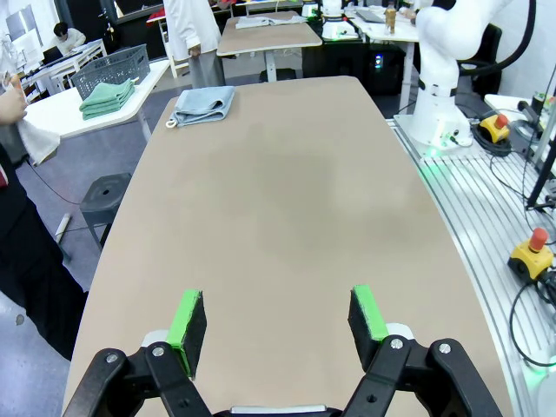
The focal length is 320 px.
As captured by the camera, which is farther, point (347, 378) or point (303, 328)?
point (303, 328)

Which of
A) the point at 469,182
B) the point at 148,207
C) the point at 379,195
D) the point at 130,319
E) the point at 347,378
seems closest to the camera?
the point at 347,378

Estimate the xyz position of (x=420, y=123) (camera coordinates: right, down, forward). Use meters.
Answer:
(0.419, -0.264, 0.836)

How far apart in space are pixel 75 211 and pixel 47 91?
296.9 centimetres

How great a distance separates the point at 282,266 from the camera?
1.499 feet

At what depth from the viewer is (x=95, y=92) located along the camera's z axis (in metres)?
0.98

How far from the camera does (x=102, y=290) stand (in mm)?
450

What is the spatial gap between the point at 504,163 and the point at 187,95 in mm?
987

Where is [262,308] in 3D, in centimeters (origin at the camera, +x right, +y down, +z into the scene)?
(-1.9, 12.8, 41.2)

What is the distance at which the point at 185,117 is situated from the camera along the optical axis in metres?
0.80

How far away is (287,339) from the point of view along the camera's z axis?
1.238ft

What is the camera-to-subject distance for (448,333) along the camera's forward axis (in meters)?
0.35

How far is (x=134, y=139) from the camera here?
8.421 feet

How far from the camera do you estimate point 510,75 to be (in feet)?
7.02

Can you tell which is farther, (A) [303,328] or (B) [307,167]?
(B) [307,167]

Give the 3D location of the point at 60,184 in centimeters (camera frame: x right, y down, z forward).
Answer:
(-186.6, -25.3, 226.2)

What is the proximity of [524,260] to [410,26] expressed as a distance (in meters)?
2.02

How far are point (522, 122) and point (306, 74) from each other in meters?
1.60

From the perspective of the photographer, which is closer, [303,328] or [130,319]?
[303,328]

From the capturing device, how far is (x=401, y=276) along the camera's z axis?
42.2 centimetres

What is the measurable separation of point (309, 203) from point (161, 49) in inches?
172.32

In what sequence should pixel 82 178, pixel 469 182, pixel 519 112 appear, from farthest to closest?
1. pixel 82 178
2. pixel 519 112
3. pixel 469 182

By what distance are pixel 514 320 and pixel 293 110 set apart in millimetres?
710
